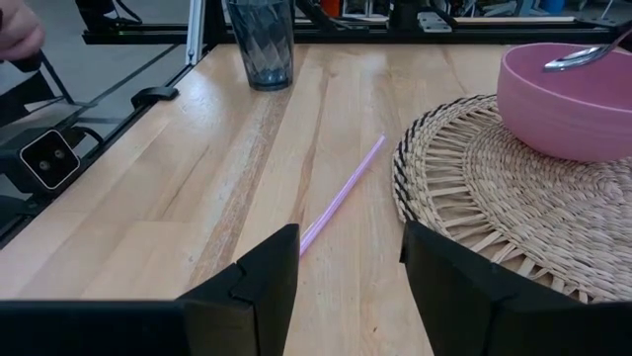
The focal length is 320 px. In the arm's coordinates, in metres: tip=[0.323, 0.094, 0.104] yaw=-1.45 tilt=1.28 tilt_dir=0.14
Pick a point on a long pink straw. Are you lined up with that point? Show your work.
Long pink straw: pixel (317, 226)
Spot straight below the gripper: below the picture
Error right in the picture: about -0.017 m
Error up in the picture: about 0.105 m
Picture right, in the arm's axes = (cos(yaw), sin(yaw)) = (cos(-1.45), sin(-1.45)) = (0.121, -0.993)
Picture up, in the arm's axes = (-sin(yaw), cos(yaw)) = (0.993, 0.121)
Move = error right * picture right + error up * picture up = -0.017 * (0.121, -0.993) + 0.105 * (0.993, 0.121) = (0.102, 0.030) m
Goal = tip + move = (0.323, 0.094) + (0.102, 0.030) = (0.425, 0.124) m
Length of the move = sqrt(0.102^2 + 0.030^2) = 0.106 m
Lined up (within 0.02 m)? 0.106 >= 0.02, so no
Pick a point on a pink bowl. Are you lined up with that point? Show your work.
Pink bowl: pixel (565, 109)
Spot straight below the gripper: below the picture
Error right in the picture: about 0.181 m
Error up in the picture: about 0.154 m
Picture right, in the arm's axes = (cos(yaw), sin(yaw)) = (cos(-1.45), sin(-1.45)) = (0.121, -0.993)
Picture up, in the arm's axes = (-sin(yaw), cos(yaw)) = (0.993, 0.121)
Move = error right * picture right + error up * picture up = 0.181 * (0.121, -0.993) + 0.154 * (0.993, 0.121) = (0.175, -0.161) m
Goal = tip + move = (0.323, 0.094) + (0.175, -0.161) = (0.498, -0.067) m
Length of the move = sqrt(0.175^2 + (-0.161)^2) = 0.238 m
Lined up (within 0.02 m)? 0.238 >= 0.02, so no
